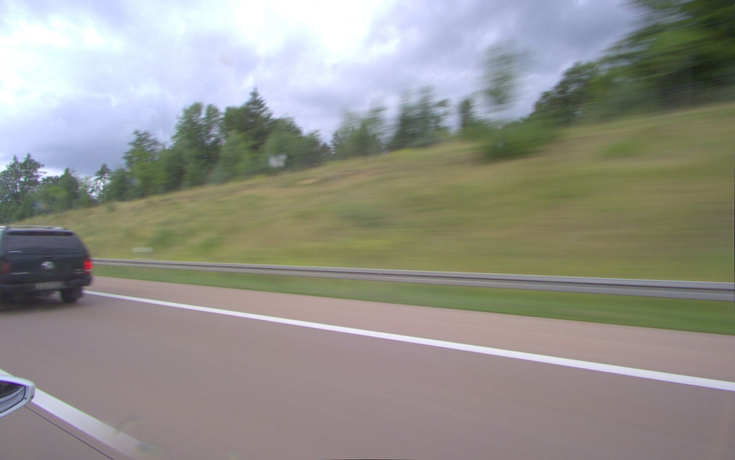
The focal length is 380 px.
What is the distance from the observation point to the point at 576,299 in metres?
9.21

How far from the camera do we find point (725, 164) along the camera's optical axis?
1417 cm

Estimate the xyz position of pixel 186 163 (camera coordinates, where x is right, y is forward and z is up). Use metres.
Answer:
(-27.16, 56.23, 10.53)

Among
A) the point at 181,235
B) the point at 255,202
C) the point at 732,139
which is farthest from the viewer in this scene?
the point at 255,202

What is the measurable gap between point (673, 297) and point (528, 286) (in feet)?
8.02

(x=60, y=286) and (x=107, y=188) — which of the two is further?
(x=107, y=188)

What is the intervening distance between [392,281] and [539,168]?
42.1ft

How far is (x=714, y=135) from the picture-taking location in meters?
16.6

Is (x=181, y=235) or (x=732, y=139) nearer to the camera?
(x=732, y=139)

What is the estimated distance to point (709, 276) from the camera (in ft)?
31.8

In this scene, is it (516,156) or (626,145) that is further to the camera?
(516,156)

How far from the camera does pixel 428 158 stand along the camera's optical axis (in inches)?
1011

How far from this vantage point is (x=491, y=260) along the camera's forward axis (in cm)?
1298

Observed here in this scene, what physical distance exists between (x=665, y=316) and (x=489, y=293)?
3995 mm

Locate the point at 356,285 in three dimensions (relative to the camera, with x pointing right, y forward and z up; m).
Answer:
(-0.36, 12.51, -1.56)

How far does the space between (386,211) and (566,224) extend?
8.49m

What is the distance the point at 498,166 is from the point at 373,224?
804 cm

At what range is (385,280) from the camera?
9954 millimetres

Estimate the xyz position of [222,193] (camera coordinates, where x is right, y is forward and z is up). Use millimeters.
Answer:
(-13302, 34409, 3845)

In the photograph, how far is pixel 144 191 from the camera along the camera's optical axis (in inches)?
2213

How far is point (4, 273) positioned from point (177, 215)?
83.4 feet

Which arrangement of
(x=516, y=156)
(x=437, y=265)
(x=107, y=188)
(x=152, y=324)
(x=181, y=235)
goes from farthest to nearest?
(x=107, y=188) > (x=181, y=235) > (x=516, y=156) > (x=437, y=265) > (x=152, y=324)

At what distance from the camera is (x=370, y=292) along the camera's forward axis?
404 inches
